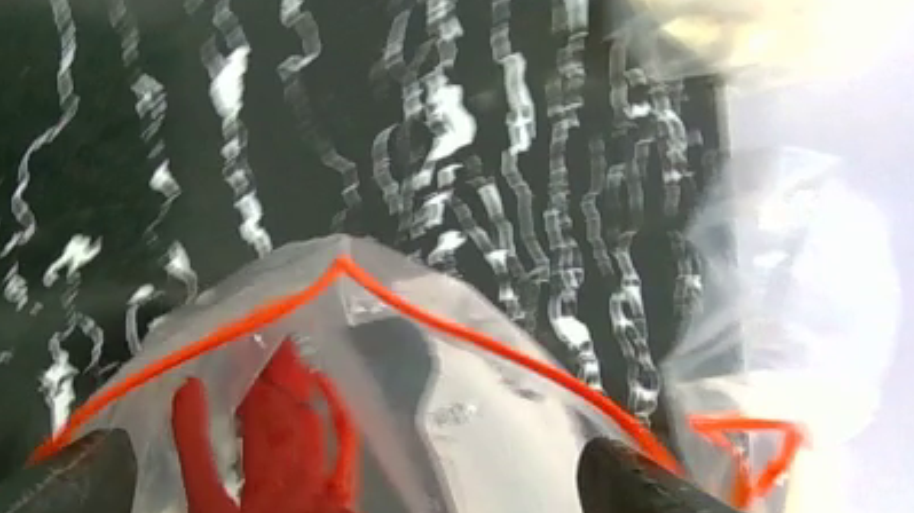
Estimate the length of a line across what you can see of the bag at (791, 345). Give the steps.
Physical size ≈ 13.0 cm
Opposite edges: (686, 326), (886, 364)
Size in the image = √((886 − 686)² + (364 − 326)²) = 204 px
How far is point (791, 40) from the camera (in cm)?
54.6
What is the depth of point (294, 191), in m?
0.39
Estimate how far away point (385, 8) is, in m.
0.42
